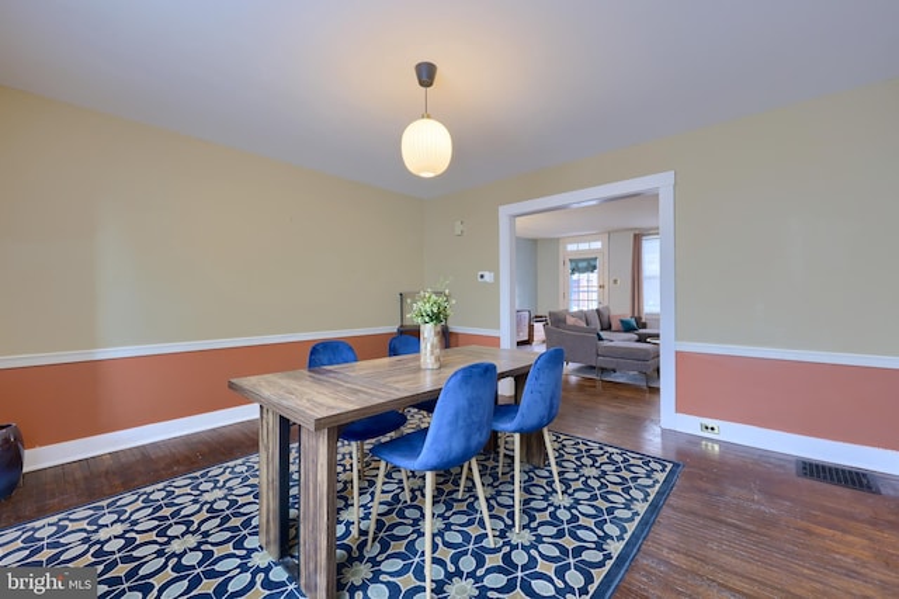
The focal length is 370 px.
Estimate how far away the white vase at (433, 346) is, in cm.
223.0
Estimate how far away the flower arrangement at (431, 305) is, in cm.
220.1
